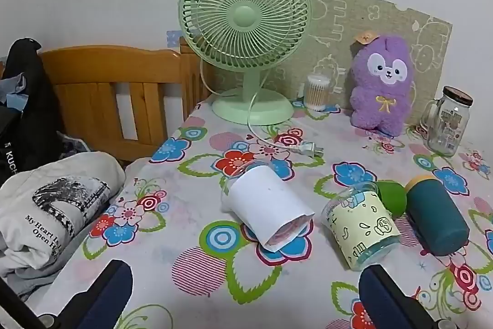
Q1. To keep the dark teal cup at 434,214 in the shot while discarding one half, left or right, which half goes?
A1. Left

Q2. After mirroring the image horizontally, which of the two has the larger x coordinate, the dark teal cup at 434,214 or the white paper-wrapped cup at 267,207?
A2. The white paper-wrapped cup

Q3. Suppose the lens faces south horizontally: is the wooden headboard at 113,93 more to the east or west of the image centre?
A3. East

